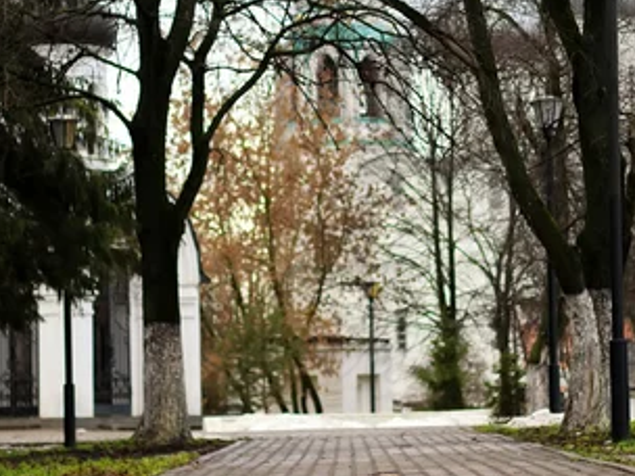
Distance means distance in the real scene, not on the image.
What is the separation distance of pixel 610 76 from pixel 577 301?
138 inches

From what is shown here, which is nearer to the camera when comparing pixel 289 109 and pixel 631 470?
pixel 631 470

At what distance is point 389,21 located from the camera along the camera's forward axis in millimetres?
22915

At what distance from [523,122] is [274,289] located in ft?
65.5

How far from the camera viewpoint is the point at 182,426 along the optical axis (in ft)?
80.0

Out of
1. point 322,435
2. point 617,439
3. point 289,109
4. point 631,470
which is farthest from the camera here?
point 289,109

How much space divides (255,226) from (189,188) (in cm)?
2759

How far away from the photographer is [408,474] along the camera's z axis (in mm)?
15971

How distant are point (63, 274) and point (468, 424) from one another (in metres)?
14.0

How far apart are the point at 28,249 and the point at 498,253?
2902cm

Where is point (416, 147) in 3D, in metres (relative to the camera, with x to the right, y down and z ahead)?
(2.86, -2.62, 49.70)

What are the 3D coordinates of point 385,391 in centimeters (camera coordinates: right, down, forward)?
(249, 563, 6367)

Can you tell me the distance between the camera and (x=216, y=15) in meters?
23.1

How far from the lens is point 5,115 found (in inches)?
924

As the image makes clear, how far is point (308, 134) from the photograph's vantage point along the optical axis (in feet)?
174

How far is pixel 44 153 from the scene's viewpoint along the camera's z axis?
24147 millimetres

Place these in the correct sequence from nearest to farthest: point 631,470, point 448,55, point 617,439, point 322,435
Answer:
point 631,470
point 617,439
point 448,55
point 322,435

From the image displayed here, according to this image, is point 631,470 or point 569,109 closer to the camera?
point 631,470

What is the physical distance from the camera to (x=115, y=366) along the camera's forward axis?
43.6 m

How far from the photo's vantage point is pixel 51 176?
24081mm

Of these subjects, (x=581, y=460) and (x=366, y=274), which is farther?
(x=366, y=274)

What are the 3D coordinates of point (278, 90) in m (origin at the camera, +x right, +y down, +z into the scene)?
(-1.18, -4.49, 52.59)

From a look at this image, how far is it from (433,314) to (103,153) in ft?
91.5
